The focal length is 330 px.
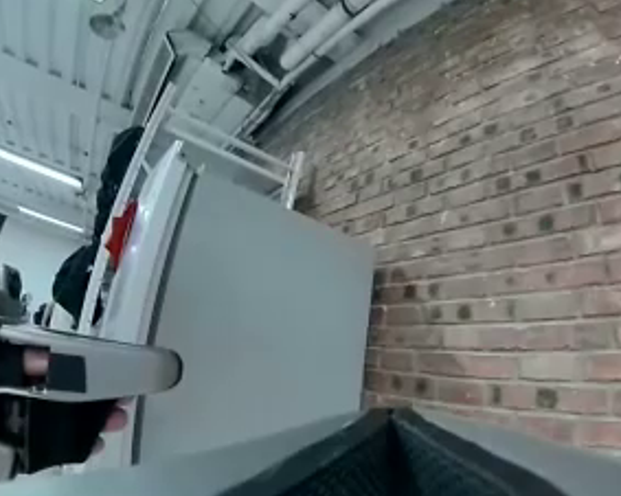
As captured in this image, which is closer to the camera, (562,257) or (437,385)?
(562,257)

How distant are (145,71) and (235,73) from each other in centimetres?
94.5

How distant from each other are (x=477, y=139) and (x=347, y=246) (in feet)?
1.48

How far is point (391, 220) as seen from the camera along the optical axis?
96.5cm

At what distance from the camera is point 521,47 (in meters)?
0.73

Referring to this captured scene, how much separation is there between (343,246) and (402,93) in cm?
68.9

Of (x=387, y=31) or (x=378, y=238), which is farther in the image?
(x=387, y=31)

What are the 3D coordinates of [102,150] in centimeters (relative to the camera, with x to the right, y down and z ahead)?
(-227.2, -101.7, 337.9)

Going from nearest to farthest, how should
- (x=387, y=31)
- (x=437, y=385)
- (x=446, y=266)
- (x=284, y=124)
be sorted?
1. (x=437, y=385)
2. (x=446, y=266)
3. (x=387, y=31)
4. (x=284, y=124)

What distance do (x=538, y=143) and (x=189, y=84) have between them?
78.26 inches

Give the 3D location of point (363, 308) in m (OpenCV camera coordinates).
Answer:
(0.130, 0.153, 0.824)

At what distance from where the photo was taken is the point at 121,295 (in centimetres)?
56.9

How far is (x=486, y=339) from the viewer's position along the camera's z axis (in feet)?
2.01

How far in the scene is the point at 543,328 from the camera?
520mm

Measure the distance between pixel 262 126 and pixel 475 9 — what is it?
1.53 m

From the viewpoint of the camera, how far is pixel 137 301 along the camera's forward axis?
525 mm

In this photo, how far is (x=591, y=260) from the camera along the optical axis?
18.59 inches

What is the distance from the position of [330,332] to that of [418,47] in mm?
1123

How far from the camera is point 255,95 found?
198.9cm

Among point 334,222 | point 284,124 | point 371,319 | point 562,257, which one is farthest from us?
point 284,124

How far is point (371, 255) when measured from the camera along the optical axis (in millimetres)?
870

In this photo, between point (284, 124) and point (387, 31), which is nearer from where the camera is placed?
point (387, 31)

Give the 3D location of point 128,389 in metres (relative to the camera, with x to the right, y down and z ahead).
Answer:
(-0.102, 0.075, 0.171)
